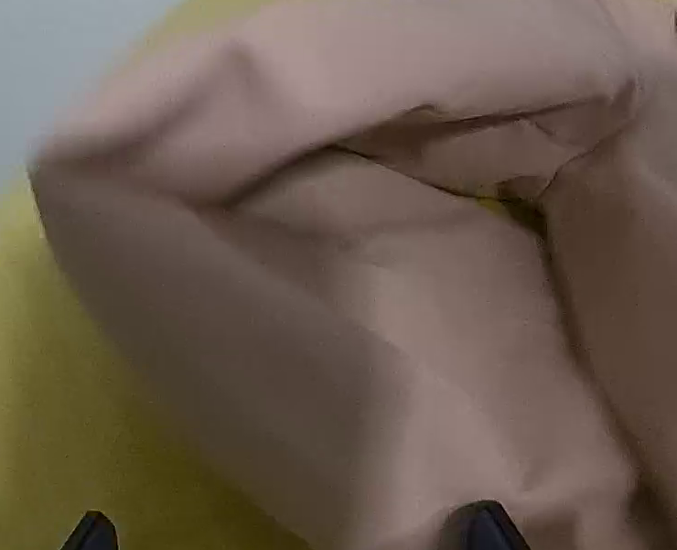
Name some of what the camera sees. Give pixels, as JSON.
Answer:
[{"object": "jacket", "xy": [607, 308]}]

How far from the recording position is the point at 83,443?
158mm

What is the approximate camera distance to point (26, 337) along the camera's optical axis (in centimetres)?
18.5

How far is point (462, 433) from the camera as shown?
11.6cm

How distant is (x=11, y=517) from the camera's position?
0.459ft

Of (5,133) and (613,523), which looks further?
(5,133)

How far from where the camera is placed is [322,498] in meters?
0.11

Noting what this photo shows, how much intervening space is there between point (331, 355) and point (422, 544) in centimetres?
4.3

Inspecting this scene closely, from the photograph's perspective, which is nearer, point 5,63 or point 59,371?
point 59,371

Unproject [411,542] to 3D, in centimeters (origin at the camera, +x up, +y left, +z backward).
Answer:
(-5.3, -1.6, -10.5)

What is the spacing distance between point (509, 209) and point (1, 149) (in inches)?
26.88

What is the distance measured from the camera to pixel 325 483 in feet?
0.35

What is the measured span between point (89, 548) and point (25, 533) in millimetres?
76

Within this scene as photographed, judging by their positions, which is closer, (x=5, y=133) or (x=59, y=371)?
(x=59, y=371)

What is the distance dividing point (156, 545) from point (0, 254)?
149mm

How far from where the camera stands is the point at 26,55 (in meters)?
0.54

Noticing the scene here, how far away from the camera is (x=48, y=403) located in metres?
0.17

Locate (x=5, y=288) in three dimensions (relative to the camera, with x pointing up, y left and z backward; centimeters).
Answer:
(-0.1, 13.3, -20.0)
